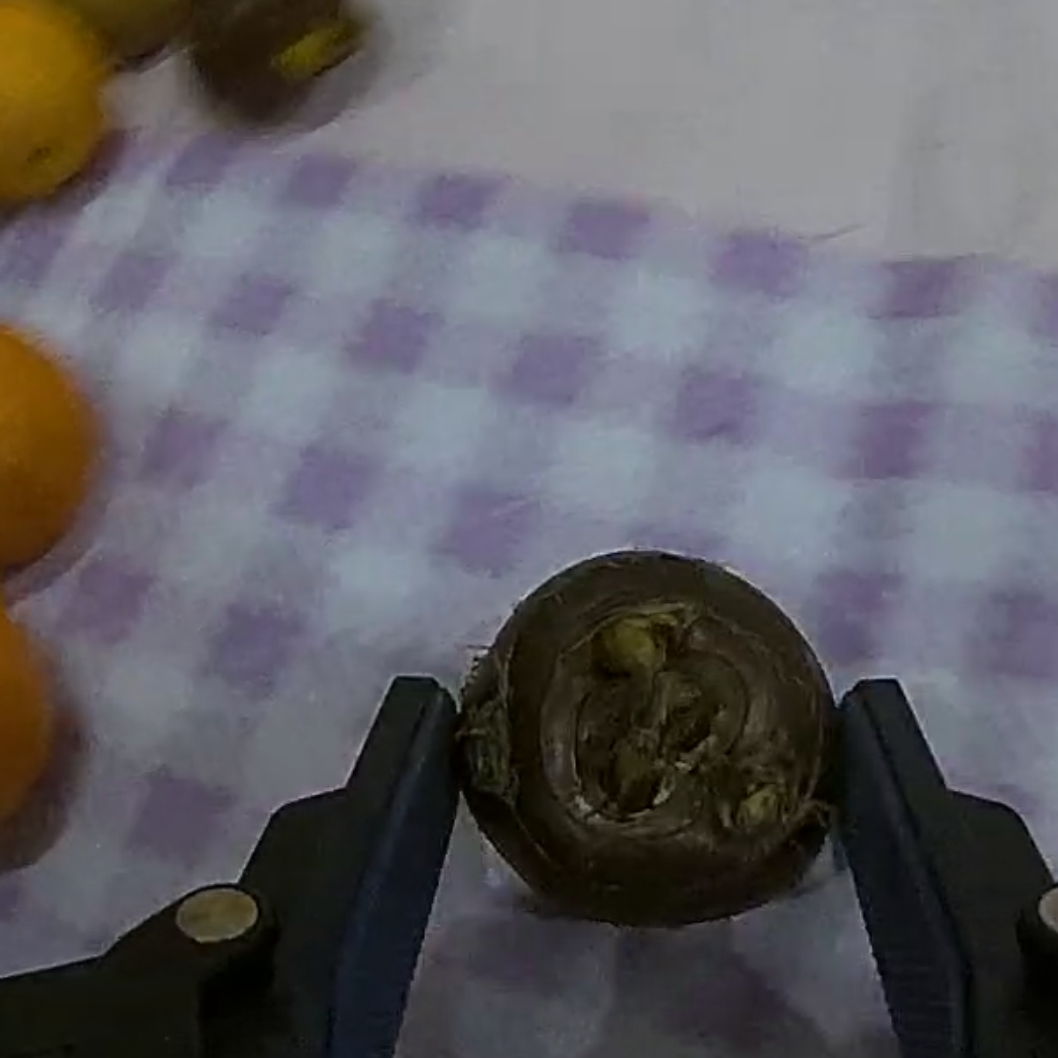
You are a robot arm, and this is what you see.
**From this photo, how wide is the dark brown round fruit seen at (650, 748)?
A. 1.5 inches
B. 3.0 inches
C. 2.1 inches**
A

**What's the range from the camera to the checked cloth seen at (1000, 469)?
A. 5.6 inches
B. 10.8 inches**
A

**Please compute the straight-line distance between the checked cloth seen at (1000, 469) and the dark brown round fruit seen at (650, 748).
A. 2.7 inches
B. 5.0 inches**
A

